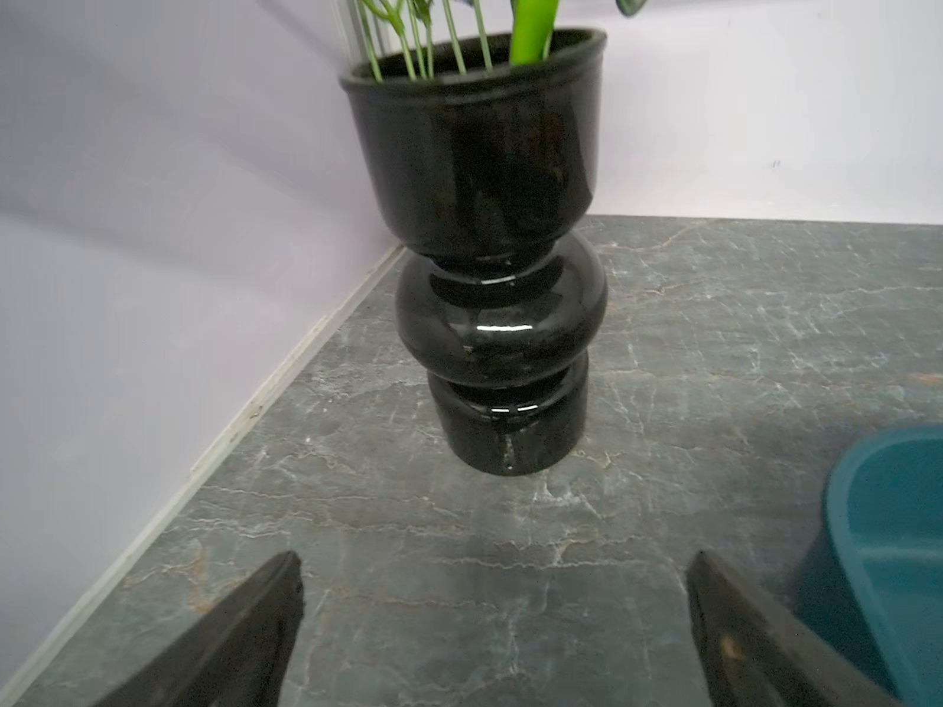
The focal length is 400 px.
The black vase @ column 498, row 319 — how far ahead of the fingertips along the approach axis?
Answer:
Roughly 95 mm.
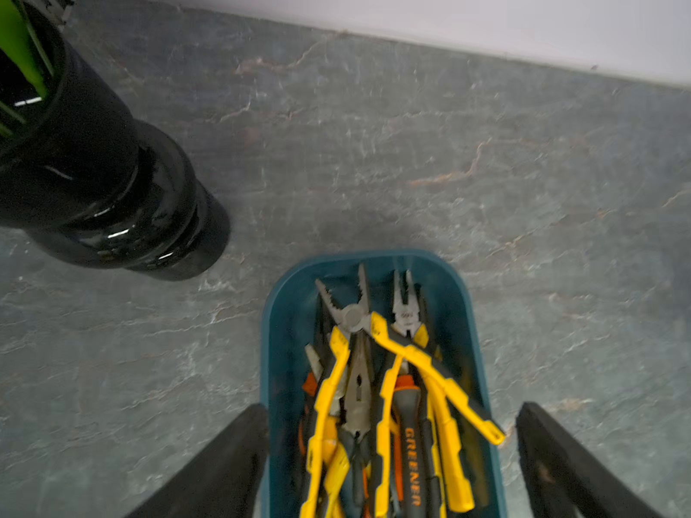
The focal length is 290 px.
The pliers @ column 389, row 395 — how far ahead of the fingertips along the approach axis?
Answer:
Roughly 89 mm.
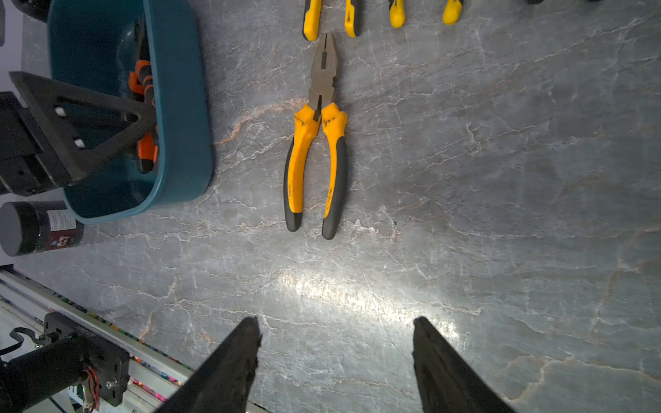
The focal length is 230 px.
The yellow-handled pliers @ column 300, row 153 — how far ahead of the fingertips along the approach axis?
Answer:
Roughly 145 mm.
